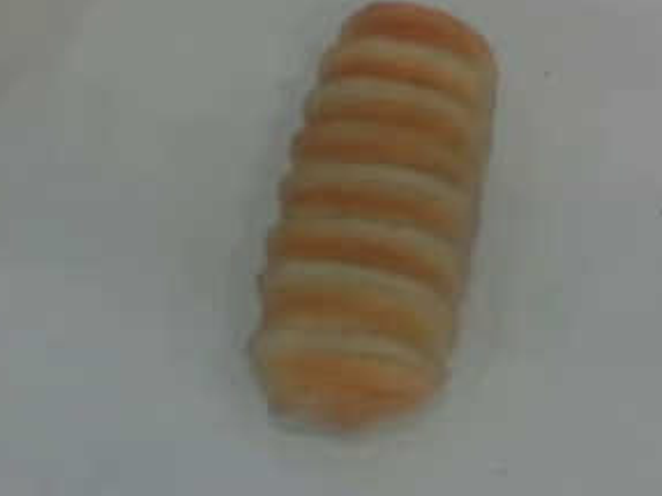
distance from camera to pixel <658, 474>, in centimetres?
44.3
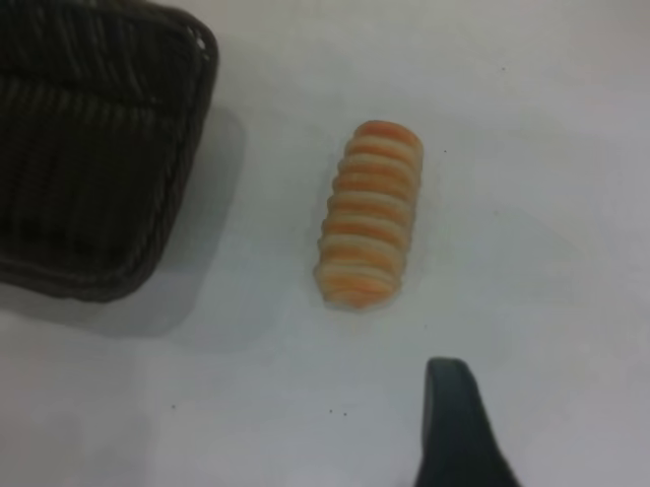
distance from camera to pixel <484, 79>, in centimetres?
52.6
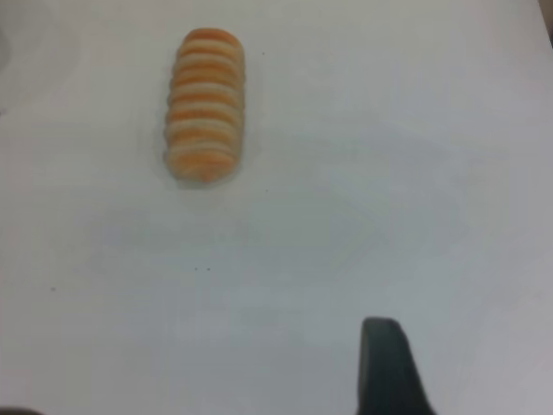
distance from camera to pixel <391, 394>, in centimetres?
9.3
